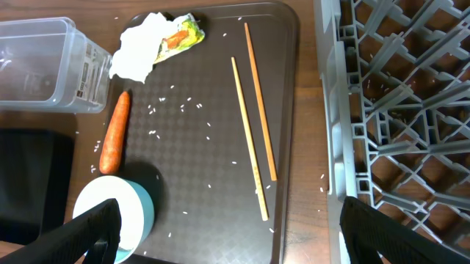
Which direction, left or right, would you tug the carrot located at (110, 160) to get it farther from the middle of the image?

Left

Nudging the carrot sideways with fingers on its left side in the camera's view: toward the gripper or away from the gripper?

Toward the gripper

